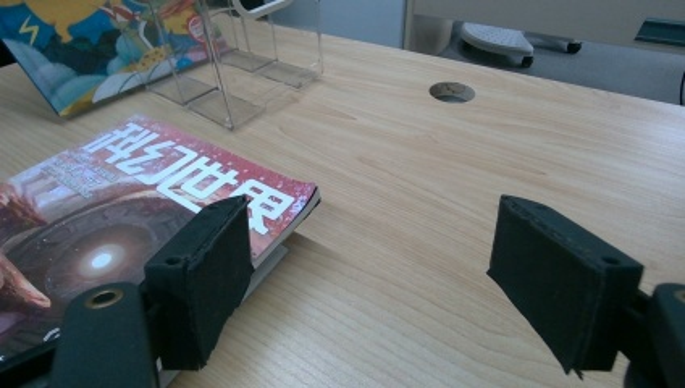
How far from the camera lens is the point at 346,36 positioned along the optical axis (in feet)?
5.463

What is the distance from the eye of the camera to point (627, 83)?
1580 mm

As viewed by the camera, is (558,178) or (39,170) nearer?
(39,170)

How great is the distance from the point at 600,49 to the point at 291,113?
7.098ft

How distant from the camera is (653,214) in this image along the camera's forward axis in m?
0.248

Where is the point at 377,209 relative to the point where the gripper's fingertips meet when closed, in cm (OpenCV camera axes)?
(1.7, 0.5, 14.7)

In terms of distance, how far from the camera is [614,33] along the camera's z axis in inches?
44.49

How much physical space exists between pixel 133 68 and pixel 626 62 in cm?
217.3

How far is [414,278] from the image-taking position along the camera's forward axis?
21.5cm

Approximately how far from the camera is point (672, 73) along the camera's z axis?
5.333 ft

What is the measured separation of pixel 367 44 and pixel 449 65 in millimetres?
126

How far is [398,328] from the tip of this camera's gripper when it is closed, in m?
0.107

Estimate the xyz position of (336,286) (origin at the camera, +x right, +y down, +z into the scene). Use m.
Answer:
(-0.003, 0.057, 0.213)

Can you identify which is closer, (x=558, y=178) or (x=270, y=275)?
(x=270, y=275)

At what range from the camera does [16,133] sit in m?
0.350

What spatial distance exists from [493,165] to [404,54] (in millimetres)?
244

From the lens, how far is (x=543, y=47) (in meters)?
1.880

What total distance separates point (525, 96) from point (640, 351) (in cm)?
37.0

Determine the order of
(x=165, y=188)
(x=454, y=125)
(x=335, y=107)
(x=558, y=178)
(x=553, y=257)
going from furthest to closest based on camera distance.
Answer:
(x=335, y=107), (x=454, y=125), (x=558, y=178), (x=165, y=188), (x=553, y=257)

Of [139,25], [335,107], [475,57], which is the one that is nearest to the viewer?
[335,107]

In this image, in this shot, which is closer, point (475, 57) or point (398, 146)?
point (398, 146)

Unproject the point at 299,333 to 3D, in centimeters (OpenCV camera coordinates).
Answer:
(-2.3, 7.7, 19.3)

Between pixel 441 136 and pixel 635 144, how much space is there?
0.168m

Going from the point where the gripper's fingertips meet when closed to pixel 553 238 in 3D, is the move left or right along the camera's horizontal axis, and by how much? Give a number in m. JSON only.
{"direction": "right", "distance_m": 0.037}

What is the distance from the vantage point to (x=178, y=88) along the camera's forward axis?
1.321 ft

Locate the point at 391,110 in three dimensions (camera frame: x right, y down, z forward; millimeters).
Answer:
(52, -85, 362)

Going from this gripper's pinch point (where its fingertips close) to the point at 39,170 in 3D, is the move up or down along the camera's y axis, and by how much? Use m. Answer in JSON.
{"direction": "up", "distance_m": 0.022}
